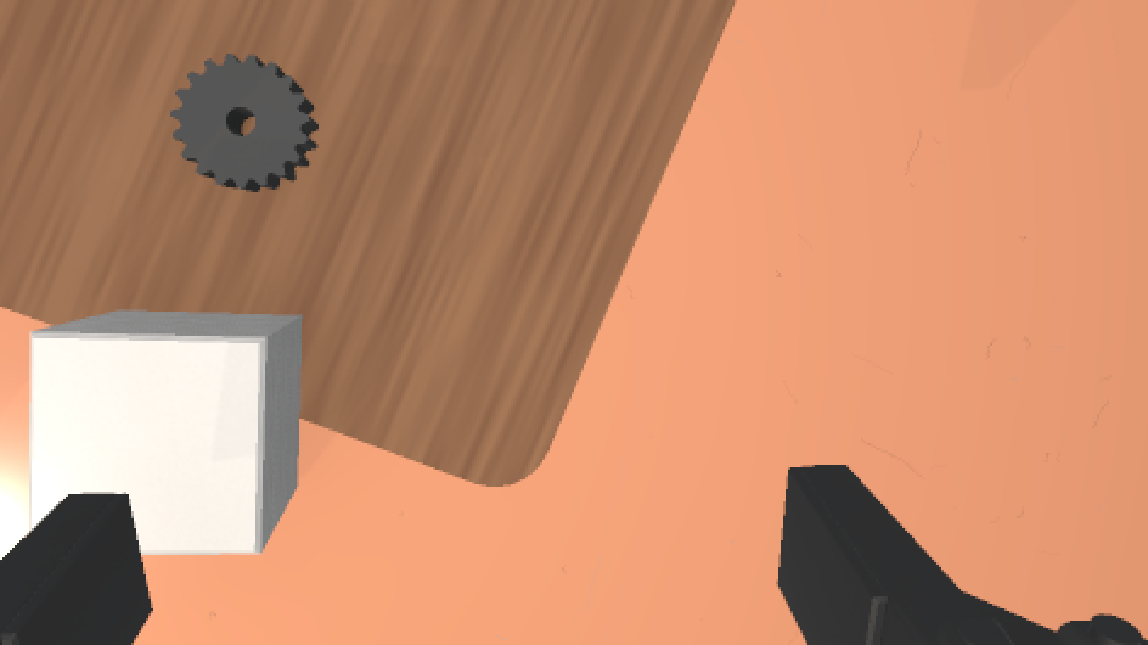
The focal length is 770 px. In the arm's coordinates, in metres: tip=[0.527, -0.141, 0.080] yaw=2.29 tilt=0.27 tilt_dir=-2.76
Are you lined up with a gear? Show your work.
Gear: pixel (227, 115)
Spot straight below the gripper: (455, 436)
Error right in the picture ≈ -0.047 m
Error up in the picture ≈ 0.077 m
Picture right, in the arm's axes = (cos(yaw), sin(yaw)) = (cos(2.29), sin(2.29)) = (-0.659, 0.752)
Picture up, in the arm's axes = (-sin(yaw), cos(yaw)) = (-0.752, -0.659)
Move = error right * picture right + error up * picture up = -0.047 * (-0.659, 0.752) + 0.077 * (-0.752, -0.659) = (-0.027, -0.086) m
Target = tip + move = (0.527, -0.141) + (-0.027, -0.086) = (0.500, -0.227) m
Distance to move = sqrt((-0.027)^2 + (-0.086)^2) = 0.090 m
Lined up (within 0.02 m)? 0.090 >= 0.02, so no
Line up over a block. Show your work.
Block: pixel (171, 422)
Spot straight below the gripper: (455, 436)
Error right in the picture ≈ -0.053 m
Error up in the picture ≈ 0.017 m
Picture right, in the arm's axes = (cos(yaw), sin(yaw)) = (cos(2.29), sin(2.29)) = (-0.659, 0.752)
Picture up, in the arm's axes = (-sin(yaw), cos(yaw)) = (-0.752, -0.659)
Move = error right * picture right + error up * picture up = -0.053 * (-0.659, 0.752) + 0.017 * (-0.752, -0.659) = (0.022, -0.051) m
Target = tip + move = (0.527, -0.141) + (0.022, -0.051) = (0.549, -0.192) m
Distance to move = sqrt(0.022^2 + (-0.051)^2) = 0.056 m
Lined up before the move (within 0.02 m)? 0.056 >= 0.02, so no
